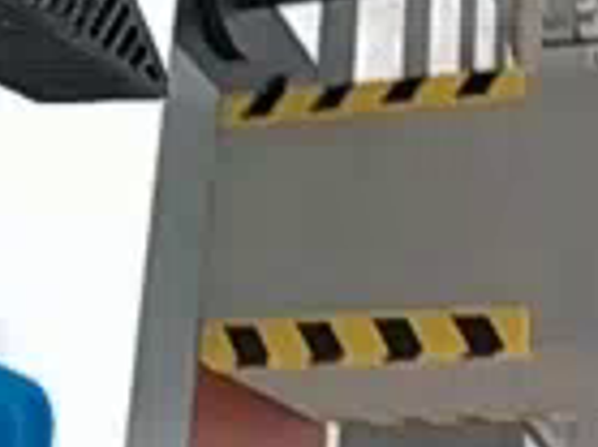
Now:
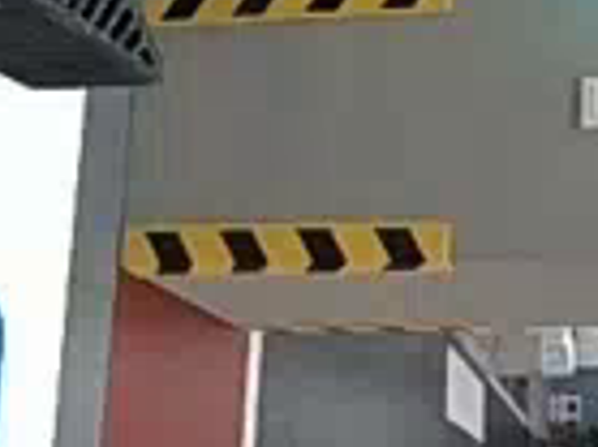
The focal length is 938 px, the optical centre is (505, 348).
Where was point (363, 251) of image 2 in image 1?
[440, 339]
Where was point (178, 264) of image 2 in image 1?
[256, 357]
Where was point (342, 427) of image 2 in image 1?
out of view
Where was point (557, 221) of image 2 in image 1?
out of view
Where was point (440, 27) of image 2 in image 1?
[513, 114]
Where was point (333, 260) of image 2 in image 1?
[410, 348]
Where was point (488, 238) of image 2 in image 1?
[568, 322]
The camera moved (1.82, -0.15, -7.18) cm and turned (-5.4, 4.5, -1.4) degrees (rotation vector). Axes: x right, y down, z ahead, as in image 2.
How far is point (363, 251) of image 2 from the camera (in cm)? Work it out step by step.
Same point in image 1: (440, 339)
Lens distortion: small
With the camera's turn undone = (440, 339) rotated by (5.4, -4.5, 1.4) degrees = (366, 247)
Parallax in y = 247 - 251 = -4 px, too small to triangulate
Depth by eye ≈ 215.6 cm
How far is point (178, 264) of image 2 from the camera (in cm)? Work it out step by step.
Same point in image 1: (256, 357)
Lens distortion: small
With the camera's turn undone = (256, 357) rotated by (5.4, -4.5, 1.4) degrees = (175, 260)
Parallax in y = 260 - 264 = -4 px, too small to triangulate
Depth by eye ≈ 222.5 cm
